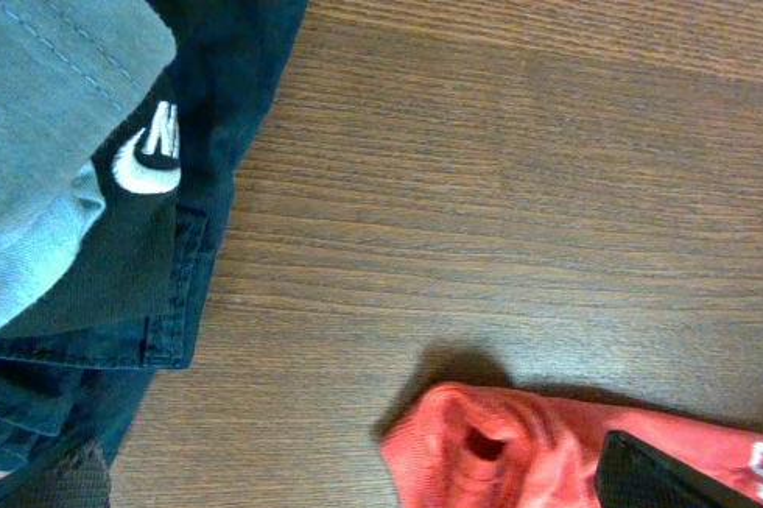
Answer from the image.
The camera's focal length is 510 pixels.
Prompt: Someone sees this photo directly on a screen. Which half, left or right, should they look at to find the white logo?
Response: left

Prompt: Which way does the white logo travel if it's shoved outward, away from the photo's middle, left or right?
Response: left

Prompt: Does moving the light blue-grey garment at (x=3, y=80) to the image centre require increasing its x-coordinate?
Response: yes

